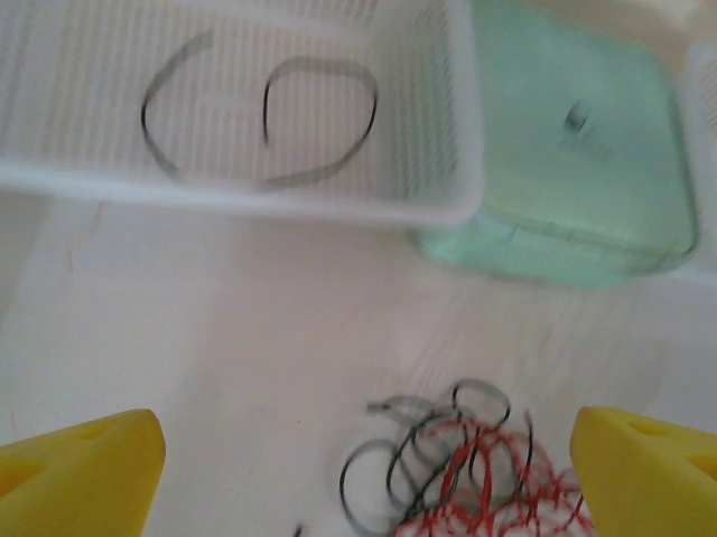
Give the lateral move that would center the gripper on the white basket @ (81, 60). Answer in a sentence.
I need to move sideways to line up with the white basket @ (81, 60), and the move is 21.7 centimeters left.
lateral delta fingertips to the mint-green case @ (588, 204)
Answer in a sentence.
Lining my fingers up with the mint-green case @ (588, 204) takes a sideways move of 18.3 centimeters right.
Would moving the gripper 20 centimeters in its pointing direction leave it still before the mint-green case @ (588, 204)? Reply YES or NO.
YES
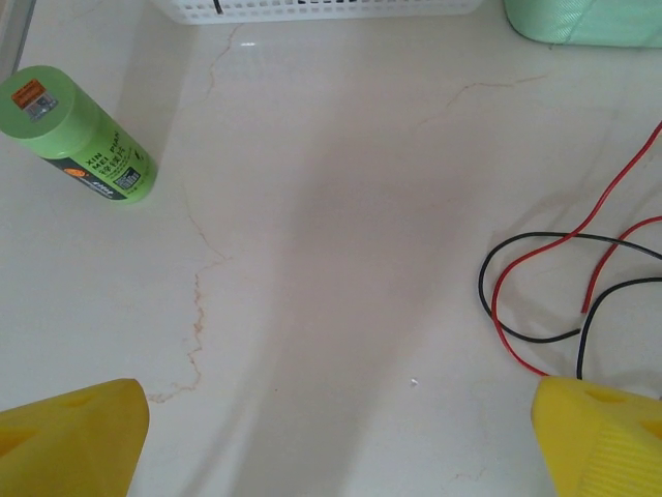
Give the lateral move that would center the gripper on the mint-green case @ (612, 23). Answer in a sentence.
I need to move sideways to line up with the mint-green case @ (612, 23), and the move is 21.9 centimeters right.
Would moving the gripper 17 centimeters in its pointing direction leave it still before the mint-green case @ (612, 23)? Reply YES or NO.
YES
